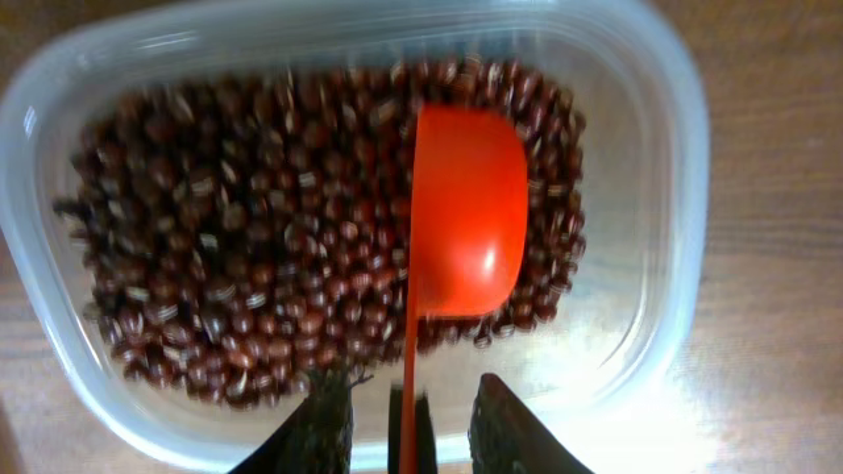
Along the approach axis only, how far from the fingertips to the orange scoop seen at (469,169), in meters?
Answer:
Around 0.038 meters to go.
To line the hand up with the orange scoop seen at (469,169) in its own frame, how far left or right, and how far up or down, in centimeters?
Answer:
Move the gripper 1.4 centimeters right and 4.0 centimeters up.
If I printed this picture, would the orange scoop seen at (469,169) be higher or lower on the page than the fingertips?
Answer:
In the picture, the orange scoop seen at (469,169) appears higher than the fingertips.
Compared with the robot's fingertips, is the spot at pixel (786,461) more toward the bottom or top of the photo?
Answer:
The spot at pixel (786,461) is nearer the bottom of the photo than the robot's fingertips.
